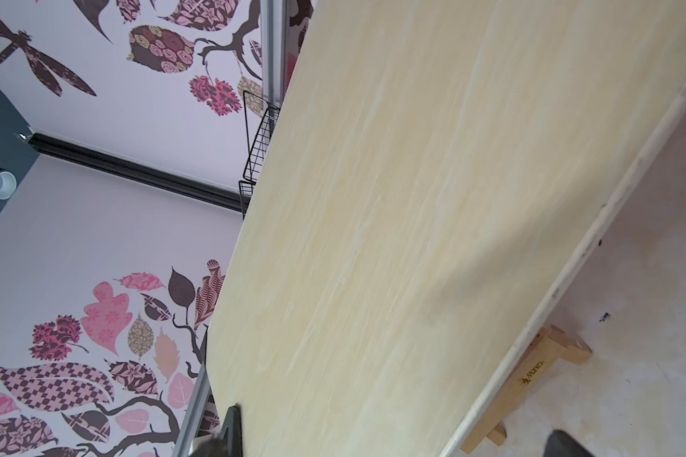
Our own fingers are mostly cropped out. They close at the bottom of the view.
[request] image from the wrist: is it up or down to get on the board at column 413, row 241
Options: down | up
[reply] up
[request] Along the line the hand is pointing, how far ahead of the fingertips does the board at column 413, row 241 lie?
Options: 0.054 metres | 0.082 metres
[reply] 0.082 metres
[request] What left-right shift would put the TCP in line with the board at column 413, row 241?
[reply] right: 0.011 metres
